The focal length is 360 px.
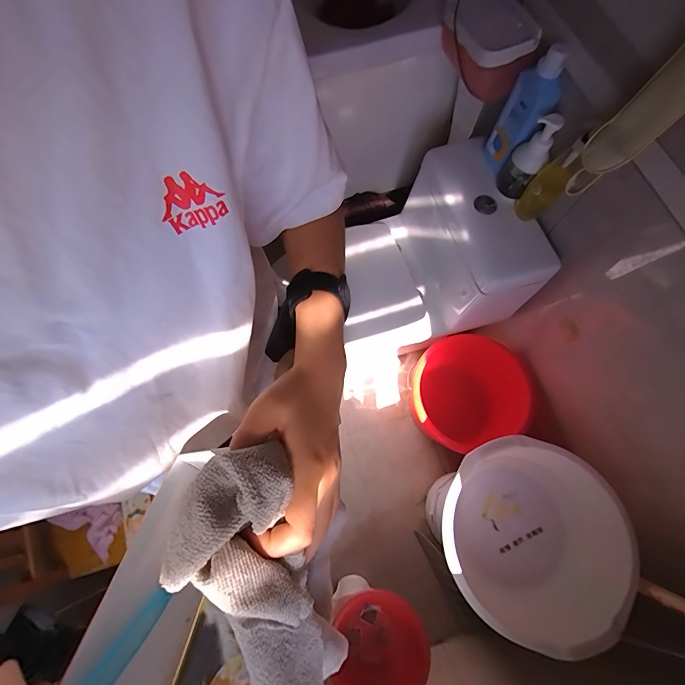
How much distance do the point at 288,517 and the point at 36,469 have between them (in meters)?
0.164

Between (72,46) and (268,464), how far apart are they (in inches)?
8.28

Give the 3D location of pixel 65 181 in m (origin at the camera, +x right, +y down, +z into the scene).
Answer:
(-0.129, -0.075, 0.169)

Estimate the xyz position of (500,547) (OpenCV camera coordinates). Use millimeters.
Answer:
(392, 510, 902)

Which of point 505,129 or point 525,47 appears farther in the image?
point 505,129

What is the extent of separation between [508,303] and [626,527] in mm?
549

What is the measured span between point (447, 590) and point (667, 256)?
1099mm

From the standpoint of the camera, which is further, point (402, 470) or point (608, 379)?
point (402, 470)

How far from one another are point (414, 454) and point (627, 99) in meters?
1.114

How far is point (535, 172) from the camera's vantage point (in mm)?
843

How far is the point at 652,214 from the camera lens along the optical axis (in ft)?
2.130

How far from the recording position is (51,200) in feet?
0.553

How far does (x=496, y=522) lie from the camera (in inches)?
36.40

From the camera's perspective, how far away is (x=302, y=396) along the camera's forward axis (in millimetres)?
250

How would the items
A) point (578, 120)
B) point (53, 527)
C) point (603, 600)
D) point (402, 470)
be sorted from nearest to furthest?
1. point (578, 120)
2. point (603, 600)
3. point (53, 527)
4. point (402, 470)

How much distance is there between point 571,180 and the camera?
0.729 m

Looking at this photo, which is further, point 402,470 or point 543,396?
point 402,470

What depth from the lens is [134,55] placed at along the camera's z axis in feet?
0.540

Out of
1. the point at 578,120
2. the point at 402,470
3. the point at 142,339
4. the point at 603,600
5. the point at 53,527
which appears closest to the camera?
the point at 142,339

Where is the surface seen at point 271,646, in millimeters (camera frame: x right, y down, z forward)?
(-41, 177, 211)

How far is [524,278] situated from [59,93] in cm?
85.3

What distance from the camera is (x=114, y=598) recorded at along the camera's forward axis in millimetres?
252

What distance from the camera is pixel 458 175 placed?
92.0 cm
